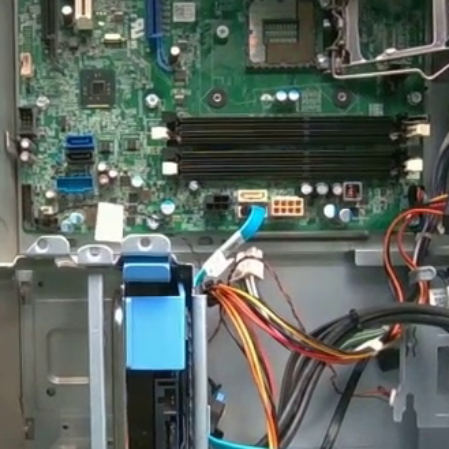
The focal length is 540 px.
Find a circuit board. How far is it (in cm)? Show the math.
Location: (231, 42)
Opposite edges: (18, 100), (422, 100)
Span in pixels = 422 - 18 = 404 px
Real span ≈ 24.5 cm
Depth = focal length · real span / span in pixels = 540 · 24.5 / 404 = 32.7 cm
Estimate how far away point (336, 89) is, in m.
0.325
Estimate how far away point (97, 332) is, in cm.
19.5
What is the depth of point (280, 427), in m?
0.282
